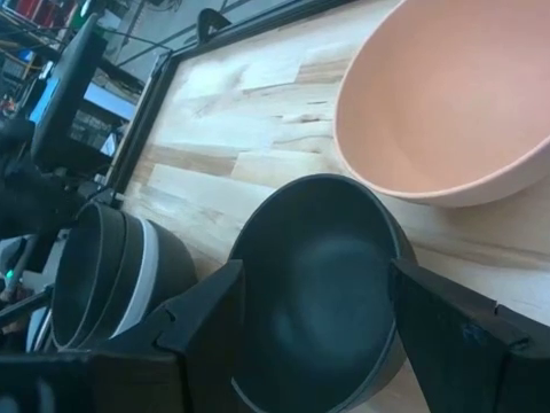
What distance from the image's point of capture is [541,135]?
0.227 metres

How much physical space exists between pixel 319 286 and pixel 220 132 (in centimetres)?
32.5

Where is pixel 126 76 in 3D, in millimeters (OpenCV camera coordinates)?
(-606, -531, 1522)

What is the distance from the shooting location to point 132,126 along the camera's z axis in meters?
0.803

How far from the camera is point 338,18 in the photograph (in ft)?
1.400

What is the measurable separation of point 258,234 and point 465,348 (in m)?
0.217

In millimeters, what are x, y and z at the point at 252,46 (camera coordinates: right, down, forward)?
(-34, -242, 563)

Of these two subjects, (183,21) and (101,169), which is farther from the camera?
(183,21)

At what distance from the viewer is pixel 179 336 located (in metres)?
0.063

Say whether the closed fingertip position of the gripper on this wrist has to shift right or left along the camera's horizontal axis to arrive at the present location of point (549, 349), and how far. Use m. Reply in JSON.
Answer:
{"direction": "right", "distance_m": 0.030}

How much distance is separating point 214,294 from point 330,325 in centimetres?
21.0

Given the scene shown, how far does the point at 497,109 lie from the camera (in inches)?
9.92

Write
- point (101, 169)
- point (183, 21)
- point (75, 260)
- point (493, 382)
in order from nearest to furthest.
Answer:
1. point (493, 382)
2. point (75, 260)
3. point (101, 169)
4. point (183, 21)

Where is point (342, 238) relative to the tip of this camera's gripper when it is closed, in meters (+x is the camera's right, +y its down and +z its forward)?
(0.038, 0.005, 0.169)

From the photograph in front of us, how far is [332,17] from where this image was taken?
435 millimetres

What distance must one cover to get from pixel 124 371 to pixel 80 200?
0.466 metres

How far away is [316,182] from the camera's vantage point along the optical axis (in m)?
0.248

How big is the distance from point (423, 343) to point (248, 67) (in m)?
0.526

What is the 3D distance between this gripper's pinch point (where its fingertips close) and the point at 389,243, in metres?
0.146

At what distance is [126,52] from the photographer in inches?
165.99

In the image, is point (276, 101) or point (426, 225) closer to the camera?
point (426, 225)

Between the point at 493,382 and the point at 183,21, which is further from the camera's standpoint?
the point at 183,21

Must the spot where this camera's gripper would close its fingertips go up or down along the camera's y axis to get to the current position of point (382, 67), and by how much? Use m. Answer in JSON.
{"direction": "up", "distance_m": 0.118}

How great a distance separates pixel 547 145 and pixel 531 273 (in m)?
0.087

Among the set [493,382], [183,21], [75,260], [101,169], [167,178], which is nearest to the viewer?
[493,382]

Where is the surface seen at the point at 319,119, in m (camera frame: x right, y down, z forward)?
(0.046, -0.090, 0.388)

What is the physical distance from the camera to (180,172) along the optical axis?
59.2cm
